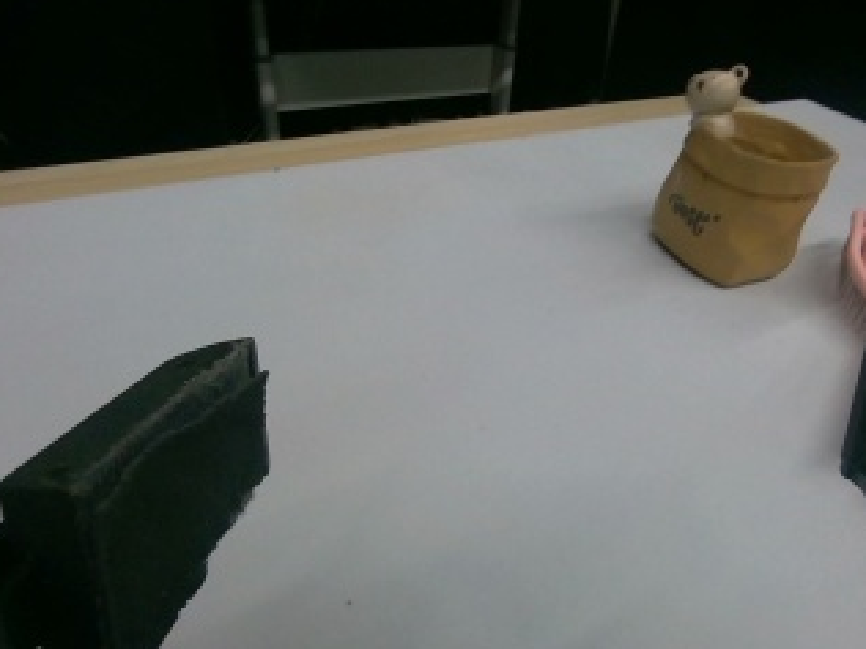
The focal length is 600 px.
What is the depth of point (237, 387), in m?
0.078
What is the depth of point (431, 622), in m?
0.177
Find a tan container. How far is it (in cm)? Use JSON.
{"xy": [746, 182], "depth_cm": 30.0}
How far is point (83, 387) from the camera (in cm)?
22.9
